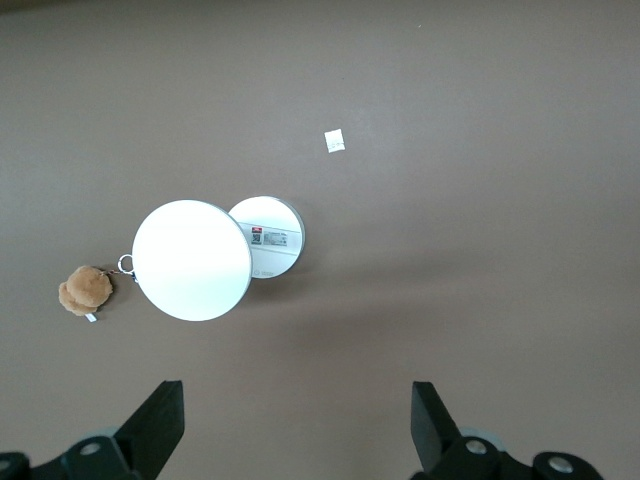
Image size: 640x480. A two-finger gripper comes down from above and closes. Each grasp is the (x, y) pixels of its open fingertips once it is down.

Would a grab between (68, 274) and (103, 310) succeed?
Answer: Yes

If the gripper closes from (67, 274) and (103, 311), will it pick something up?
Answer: Yes

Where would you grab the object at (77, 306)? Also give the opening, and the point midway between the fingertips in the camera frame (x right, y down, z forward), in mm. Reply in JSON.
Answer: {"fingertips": [[77, 262], [102, 315]], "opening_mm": 90, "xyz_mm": [-365, 70, 601]}

